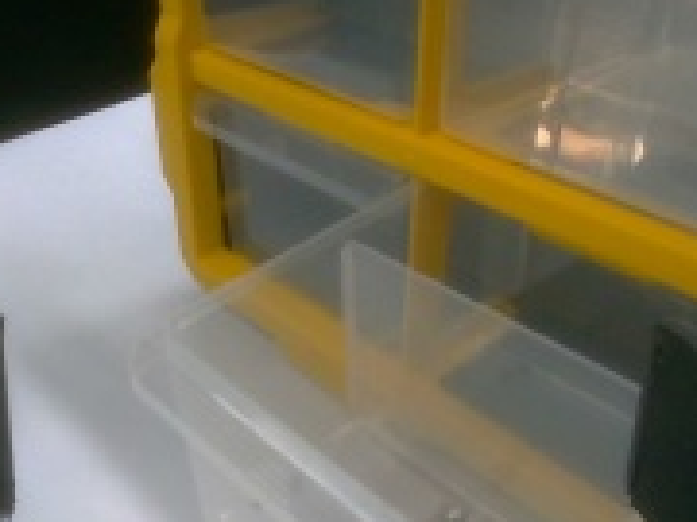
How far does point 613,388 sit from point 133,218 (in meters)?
0.321

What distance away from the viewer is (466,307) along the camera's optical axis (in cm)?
22.8

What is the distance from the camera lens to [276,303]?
241 millimetres

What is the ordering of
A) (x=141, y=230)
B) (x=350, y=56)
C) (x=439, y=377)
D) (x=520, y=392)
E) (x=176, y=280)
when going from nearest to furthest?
1. (x=520, y=392)
2. (x=439, y=377)
3. (x=350, y=56)
4. (x=176, y=280)
5. (x=141, y=230)

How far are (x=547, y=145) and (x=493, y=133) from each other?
0.017 metres

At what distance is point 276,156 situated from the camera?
0.314 meters

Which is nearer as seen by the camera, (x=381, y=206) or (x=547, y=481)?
(x=547, y=481)

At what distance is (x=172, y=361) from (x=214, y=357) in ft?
0.094

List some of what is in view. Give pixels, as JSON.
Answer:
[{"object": "clear drawers", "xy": [664, 48]}]

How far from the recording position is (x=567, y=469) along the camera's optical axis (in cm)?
22.4

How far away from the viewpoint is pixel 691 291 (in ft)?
0.703

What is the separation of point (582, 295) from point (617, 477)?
0.057 meters

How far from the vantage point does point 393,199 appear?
0.266 meters

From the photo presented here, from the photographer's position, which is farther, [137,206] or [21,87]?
[21,87]

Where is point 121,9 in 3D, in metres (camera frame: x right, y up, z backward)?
(-0.164, 0.182, -0.600)

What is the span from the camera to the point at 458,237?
28.0 centimetres

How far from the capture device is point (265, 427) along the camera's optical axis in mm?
181

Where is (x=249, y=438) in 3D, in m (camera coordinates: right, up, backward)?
(-0.022, -0.039, -0.181)
